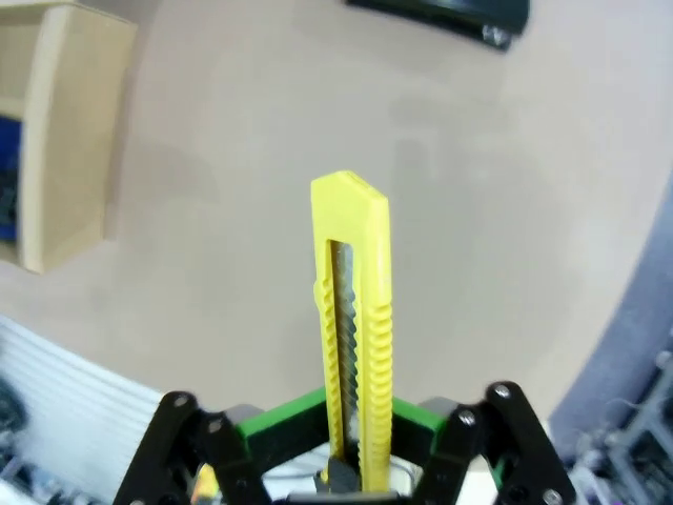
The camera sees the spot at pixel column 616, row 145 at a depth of 244 millimeters.
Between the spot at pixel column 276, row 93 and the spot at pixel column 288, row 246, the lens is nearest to the spot at pixel column 276, row 93.
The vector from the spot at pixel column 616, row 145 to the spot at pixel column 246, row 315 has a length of 337 millimeters.
